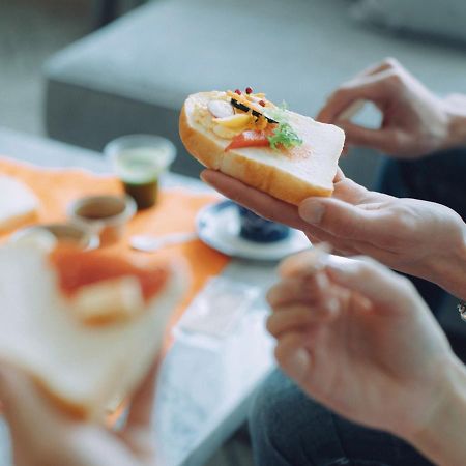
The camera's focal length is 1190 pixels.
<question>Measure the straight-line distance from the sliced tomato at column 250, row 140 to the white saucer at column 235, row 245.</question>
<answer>40.9 cm</answer>
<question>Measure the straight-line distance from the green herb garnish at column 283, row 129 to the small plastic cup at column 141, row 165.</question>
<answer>53.7 cm</answer>
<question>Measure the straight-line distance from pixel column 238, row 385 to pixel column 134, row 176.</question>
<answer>36.3 cm</answer>
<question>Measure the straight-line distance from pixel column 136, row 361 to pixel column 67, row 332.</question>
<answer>4.1 cm</answer>
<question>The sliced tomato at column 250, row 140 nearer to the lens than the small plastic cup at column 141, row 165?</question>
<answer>Yes</answer>
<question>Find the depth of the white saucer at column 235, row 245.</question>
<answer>135.0 cm</answer>
